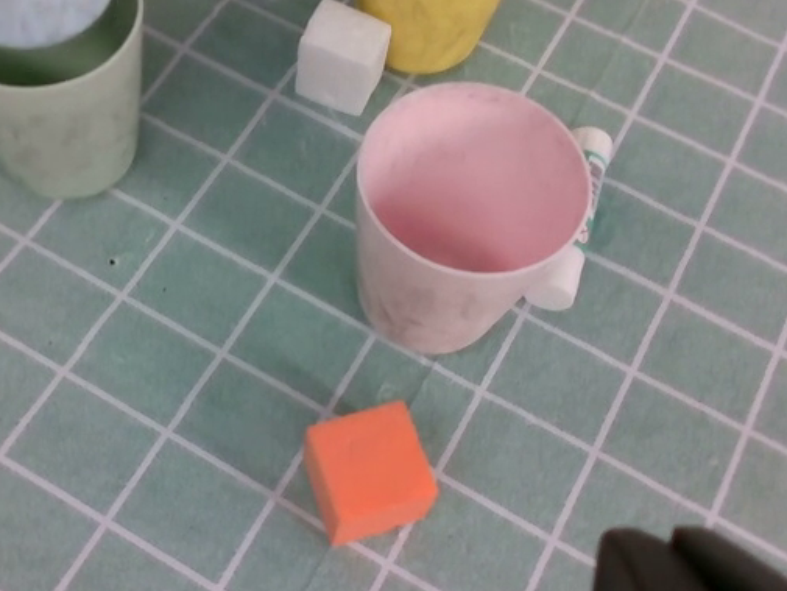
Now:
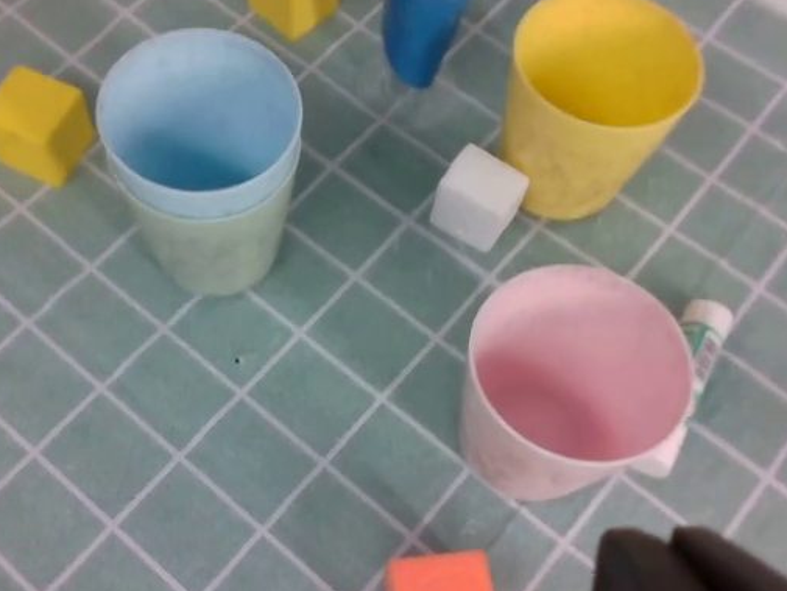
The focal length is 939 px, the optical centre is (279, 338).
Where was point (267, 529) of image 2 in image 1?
[171, 430]
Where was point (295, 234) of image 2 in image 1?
[154, 124]
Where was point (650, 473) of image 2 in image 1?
[555, 306]
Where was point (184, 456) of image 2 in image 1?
[69, 369]
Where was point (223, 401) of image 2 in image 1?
[103, 307]
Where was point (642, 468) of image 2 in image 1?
[547, 302]
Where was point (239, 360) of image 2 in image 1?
[114, 262]
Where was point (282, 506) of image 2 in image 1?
[185, 403]
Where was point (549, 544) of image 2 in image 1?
[466, 395]
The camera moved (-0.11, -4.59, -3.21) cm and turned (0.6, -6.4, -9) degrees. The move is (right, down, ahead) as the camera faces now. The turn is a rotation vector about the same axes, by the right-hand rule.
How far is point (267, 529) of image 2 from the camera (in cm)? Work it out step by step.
Match in image 1: (171, 430)
Lens distortion: small
With the camera's turn undone = (171, 430) rotated by (-0.6, 6.4, 9) degrees = (262, 429)
Parallax in y = 429 − 529 = -100 px
Pixels from centre = 429 − 338 = 91 px
Depth = (focal length × move down − pixels from centre × move ahead) / parallax = (939 × (-4.59) − 91 × (-3.21)) / (-100) = (-4310.01 − (-292.11)) / (-100) = -4017.9 / (-100) = 40.2 cm
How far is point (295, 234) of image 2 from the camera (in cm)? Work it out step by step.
Match in image 1: (154, 124)
Lens distortion: small
With the camera's turn undone = (154, 124) rotated by (-0.6, 6.4, 9) degrees = (293, 127)
Parallax in y = 127 − 234 = -107 px
Pixels from centre = 127 − 338 = -211 px
Depth = (focal length × move down − pixels from centre × move ahead) / parallax = (939 × (-4.59) − (-211) × (-3.21)) / (-107) = (-4310.01 − 677.31) / (-107) = -4987.32 / (-107) = 46.6 cm
